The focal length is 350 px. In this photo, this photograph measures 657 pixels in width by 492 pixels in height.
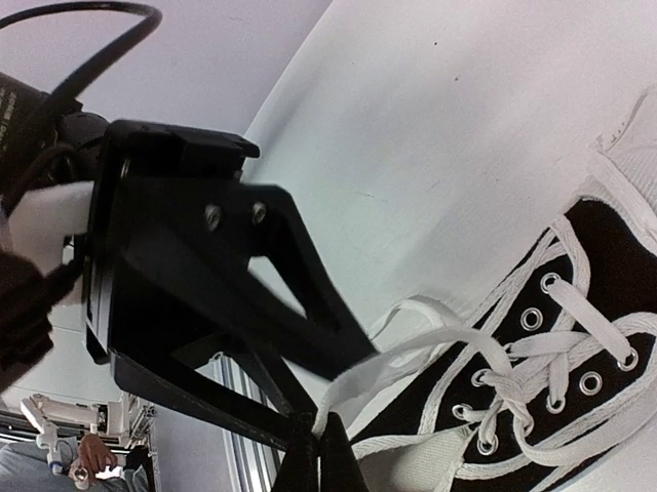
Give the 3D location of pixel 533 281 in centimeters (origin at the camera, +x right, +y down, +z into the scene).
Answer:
(8.1, 1.3, 11.8)

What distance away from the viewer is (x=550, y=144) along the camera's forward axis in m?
0.165

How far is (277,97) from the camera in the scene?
1.686 feet

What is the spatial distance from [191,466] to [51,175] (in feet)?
1.699

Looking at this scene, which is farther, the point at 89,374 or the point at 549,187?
the point at 89,374

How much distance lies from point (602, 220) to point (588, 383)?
61 mm

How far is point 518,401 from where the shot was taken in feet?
0.303

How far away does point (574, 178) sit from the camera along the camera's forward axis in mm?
151

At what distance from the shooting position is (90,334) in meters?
0.123

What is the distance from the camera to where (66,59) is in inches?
16.17

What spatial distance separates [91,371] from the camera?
1.596 metres

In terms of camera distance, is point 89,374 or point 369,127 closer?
point 369,127

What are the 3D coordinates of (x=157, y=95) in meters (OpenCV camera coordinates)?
(-0.275, -0.255, 0.517)

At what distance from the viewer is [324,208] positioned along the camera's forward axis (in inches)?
13.25

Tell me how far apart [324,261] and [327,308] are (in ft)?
0.695

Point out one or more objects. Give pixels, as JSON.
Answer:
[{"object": "lace", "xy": [359, 376]}]

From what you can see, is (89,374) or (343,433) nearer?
(343,433)

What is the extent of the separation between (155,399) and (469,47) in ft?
0.966
